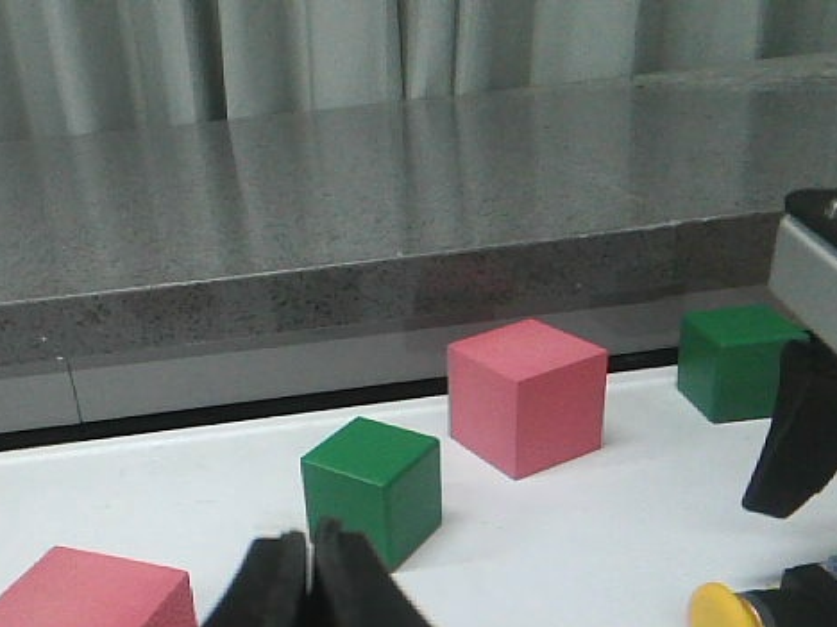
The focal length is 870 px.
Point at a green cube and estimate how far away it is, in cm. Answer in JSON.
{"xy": [371, 477], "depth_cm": 39.3}
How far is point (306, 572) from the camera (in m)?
0.12
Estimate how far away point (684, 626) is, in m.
0.36
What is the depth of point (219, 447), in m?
0.53
